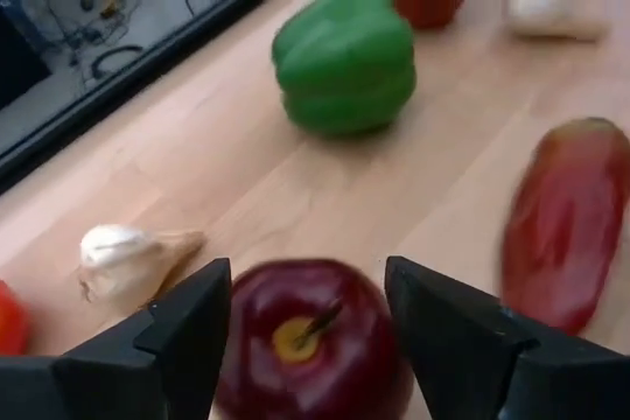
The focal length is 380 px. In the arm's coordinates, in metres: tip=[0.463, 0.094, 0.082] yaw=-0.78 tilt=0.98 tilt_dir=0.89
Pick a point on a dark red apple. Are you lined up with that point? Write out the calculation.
Dark red apple: pixel (309, 350)
Where the gripper would land if lowered straight down: (308, 293)
Offset right in the image ≈ -0.002 m
Offset up in the image ≈ -0.017 m
Image right, in the arm's axes = (cos(yaw), sin(yaw)) = (cos(-0.78), sin(-0.78)) = (0.711, -0.703)
Image up, in the arm's axes = (-sin(yaw), cos(yaw)) = (0.703, 0.711)
Move = offset right · image right + offset up · image up = -0.002 · (0.711, -0.703) + (-0.017) · (0.703, 0.711) = (-0.013, -0.011) m
Goal = tip + move = (0.463, 0.094) + (-0.013, -0.011) = (0.450, 0.083) m
Length of the move = √((-0.013)² + (-0.011)²) = 0.017 m
Lined up (within 0.02 m)? 0.017 < 0.02, so yes
